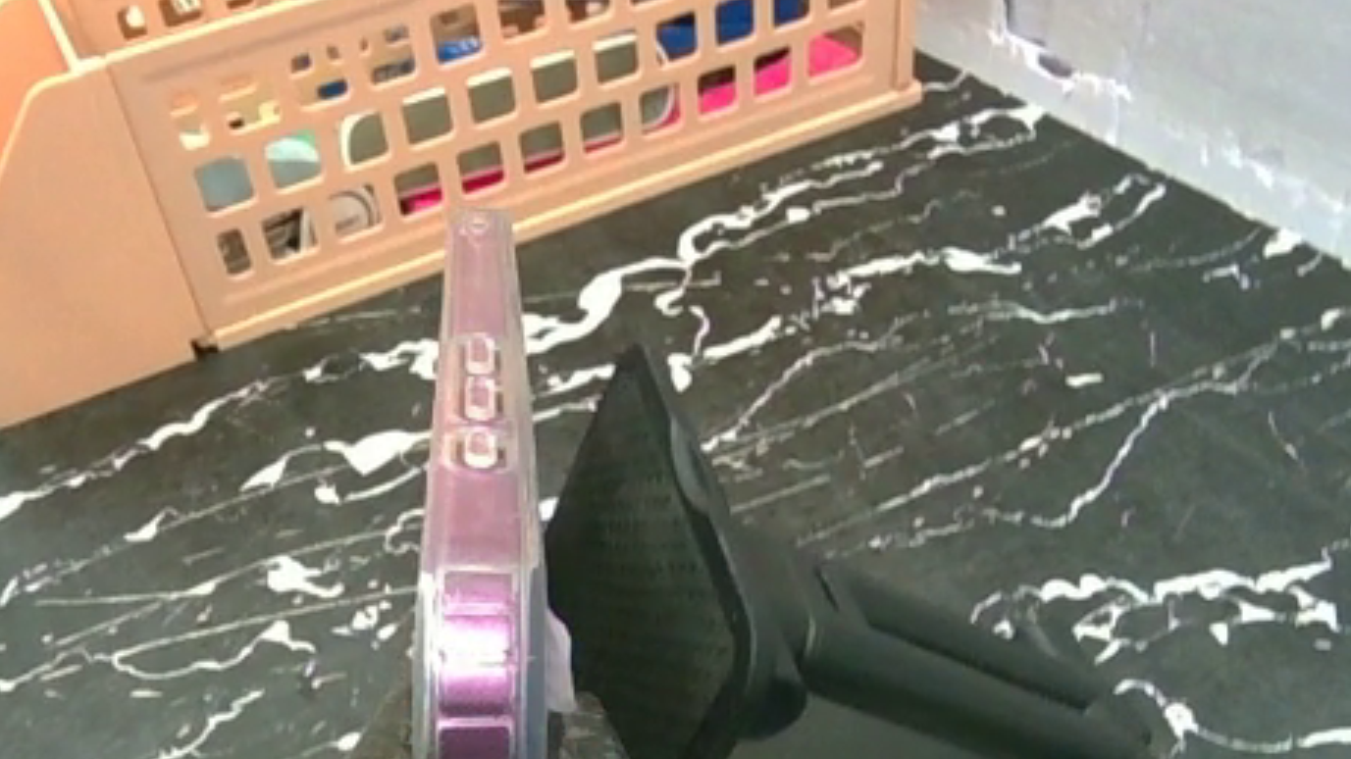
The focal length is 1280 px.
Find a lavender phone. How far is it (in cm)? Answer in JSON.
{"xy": [481, 619], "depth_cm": 10.6}
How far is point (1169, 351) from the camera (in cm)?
32.3
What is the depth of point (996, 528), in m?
0.286
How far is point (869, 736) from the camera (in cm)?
24.7
